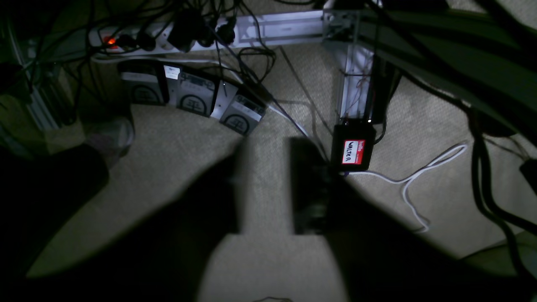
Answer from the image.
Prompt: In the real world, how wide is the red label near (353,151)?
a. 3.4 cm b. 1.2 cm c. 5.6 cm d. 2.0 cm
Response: c. 5.6 cm

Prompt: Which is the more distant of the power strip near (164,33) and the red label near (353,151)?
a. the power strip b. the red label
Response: b. the red label

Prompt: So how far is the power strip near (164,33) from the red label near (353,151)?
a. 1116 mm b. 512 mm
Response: b. 512 mm

